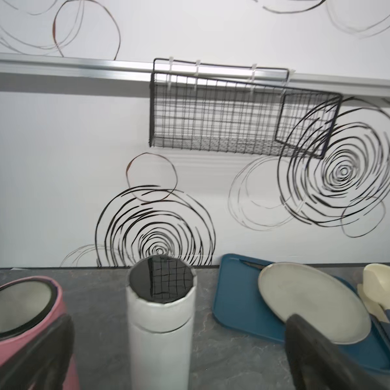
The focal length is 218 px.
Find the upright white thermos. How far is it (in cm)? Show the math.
Pixel: (160, 340)
Edge pixels: (127, 322), (194, 322)
Size in the image = 194 - 127 = 67 px
Real size ≈ 5.1 cm
Distance = focal length × real size / size in the image = 218 × 5.1 / 67 = 16.6 cm
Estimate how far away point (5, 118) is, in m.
0.46
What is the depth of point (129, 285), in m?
0.17
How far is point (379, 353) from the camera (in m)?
0.37
